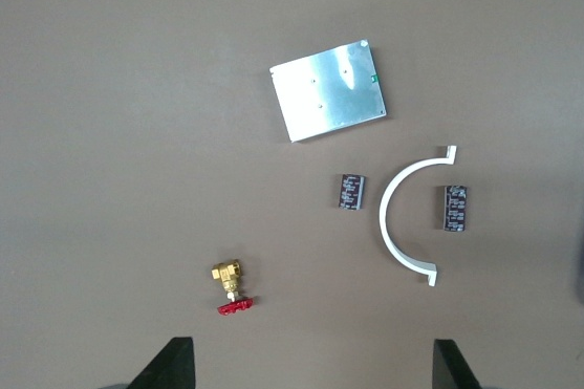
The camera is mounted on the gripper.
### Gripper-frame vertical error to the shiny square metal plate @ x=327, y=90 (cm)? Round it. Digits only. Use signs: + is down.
-18

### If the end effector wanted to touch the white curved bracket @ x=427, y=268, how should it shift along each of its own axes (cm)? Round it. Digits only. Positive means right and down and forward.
13, 6, 41

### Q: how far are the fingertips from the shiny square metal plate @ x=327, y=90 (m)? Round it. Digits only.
0.42

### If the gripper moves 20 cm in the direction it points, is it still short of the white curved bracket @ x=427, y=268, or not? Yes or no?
yes

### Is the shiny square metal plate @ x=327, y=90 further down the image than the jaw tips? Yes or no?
no

